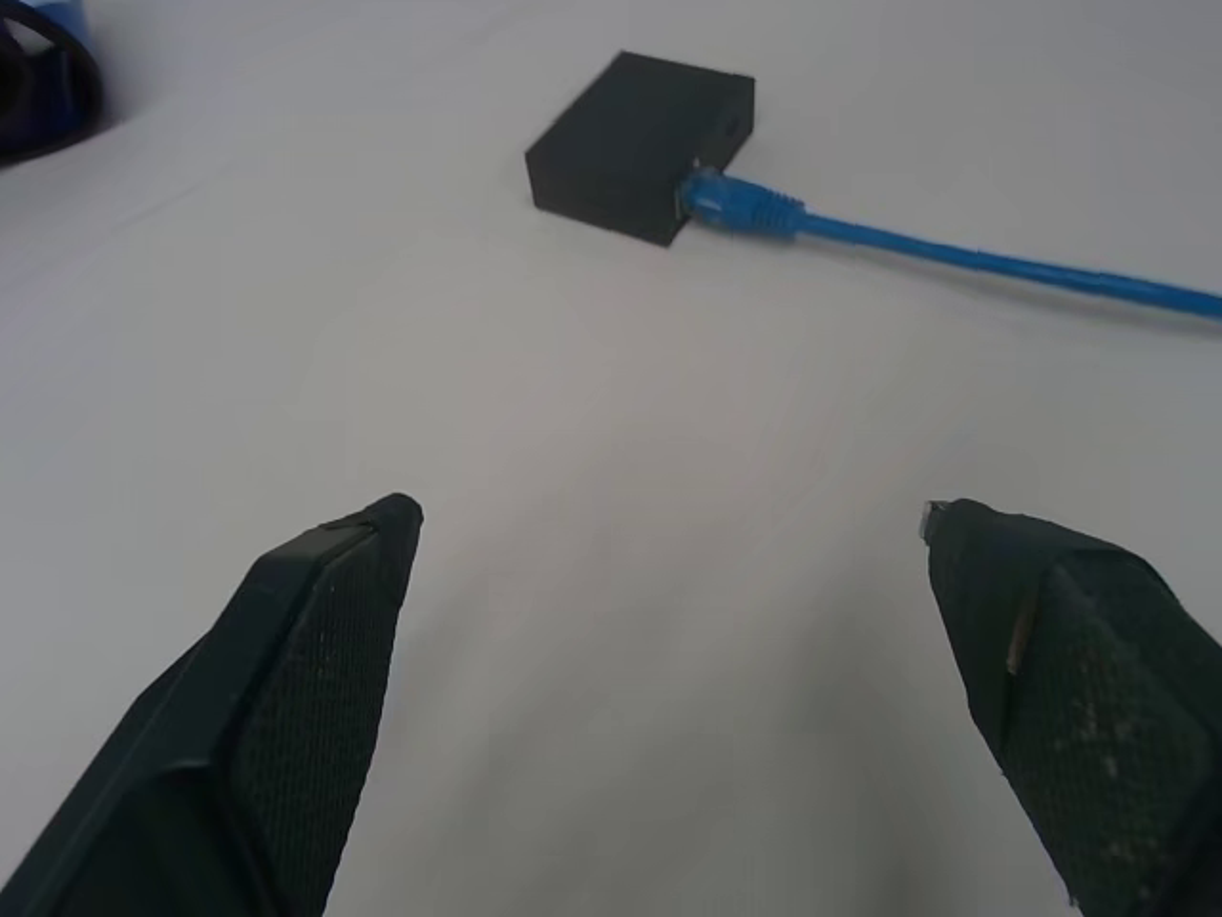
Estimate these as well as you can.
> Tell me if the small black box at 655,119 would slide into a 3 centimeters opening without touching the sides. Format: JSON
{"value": false}
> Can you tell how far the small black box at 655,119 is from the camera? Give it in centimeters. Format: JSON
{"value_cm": 21.8}
